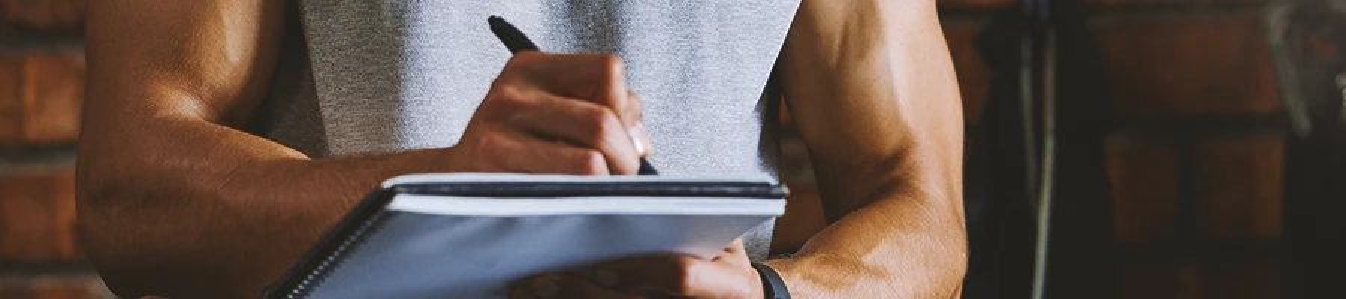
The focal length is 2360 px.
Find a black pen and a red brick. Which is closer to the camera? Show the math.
Black pen: at (528, 45), depth: about 125.2 cm
Red brick: at (1188, 66), depth: about 208.1 cm
Compare the depths: 125.2 < 208.1
Answer: black pen
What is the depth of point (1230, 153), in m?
2.095
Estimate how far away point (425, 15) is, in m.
1.607
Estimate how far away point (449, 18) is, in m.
1.612
